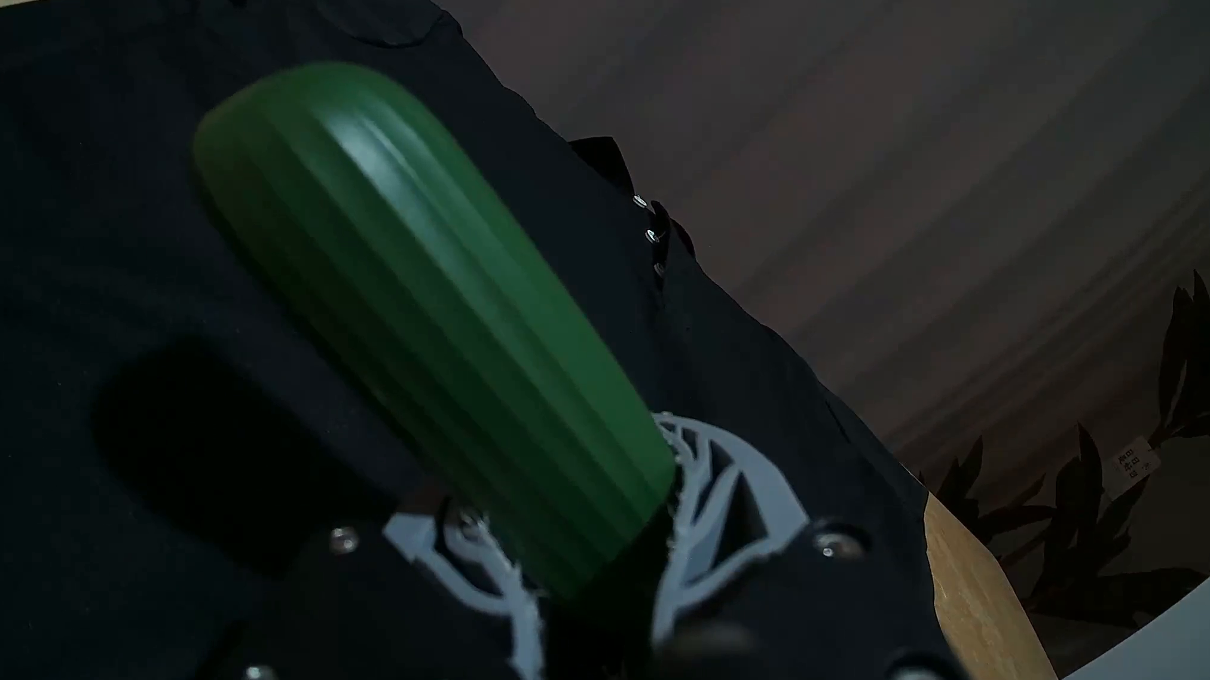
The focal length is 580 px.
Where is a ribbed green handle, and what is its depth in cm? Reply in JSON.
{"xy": [353, 198], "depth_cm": 6.6}
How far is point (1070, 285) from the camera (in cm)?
111.3
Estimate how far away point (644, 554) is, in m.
0.09
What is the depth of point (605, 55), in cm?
96.0
